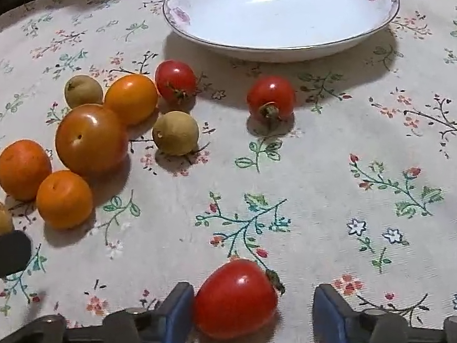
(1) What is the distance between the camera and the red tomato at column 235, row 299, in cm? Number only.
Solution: 13.2
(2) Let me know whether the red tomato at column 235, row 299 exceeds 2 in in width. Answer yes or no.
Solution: No
